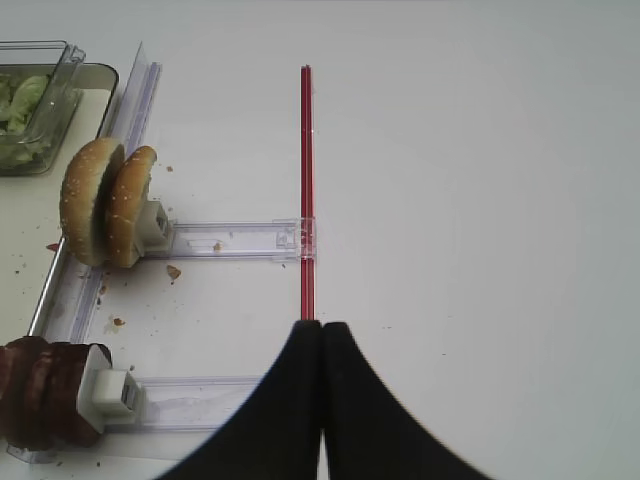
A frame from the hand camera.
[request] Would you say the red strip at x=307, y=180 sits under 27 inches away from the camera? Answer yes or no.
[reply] Yes
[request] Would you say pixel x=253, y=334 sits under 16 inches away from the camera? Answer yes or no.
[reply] Yes
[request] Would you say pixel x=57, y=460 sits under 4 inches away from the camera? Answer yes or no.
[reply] No
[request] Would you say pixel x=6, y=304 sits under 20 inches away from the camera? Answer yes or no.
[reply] Yes
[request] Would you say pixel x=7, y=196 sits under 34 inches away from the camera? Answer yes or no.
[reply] Yes
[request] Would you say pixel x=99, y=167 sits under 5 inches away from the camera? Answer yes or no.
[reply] No
